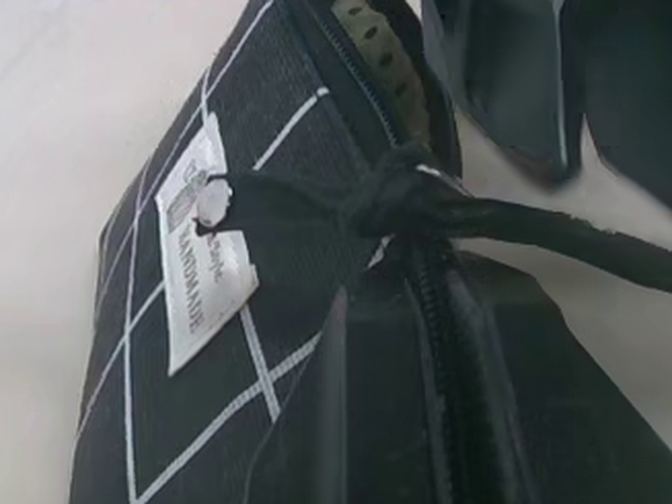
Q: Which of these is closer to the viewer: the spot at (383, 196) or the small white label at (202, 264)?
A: spot at (383, 196)
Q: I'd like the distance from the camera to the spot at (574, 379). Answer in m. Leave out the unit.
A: 0.069
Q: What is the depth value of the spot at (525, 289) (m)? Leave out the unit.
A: 0.081
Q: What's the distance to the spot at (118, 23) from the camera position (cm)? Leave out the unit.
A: 42.6
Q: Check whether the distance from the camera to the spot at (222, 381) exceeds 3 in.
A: Yes
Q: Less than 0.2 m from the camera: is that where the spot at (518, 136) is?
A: Yes
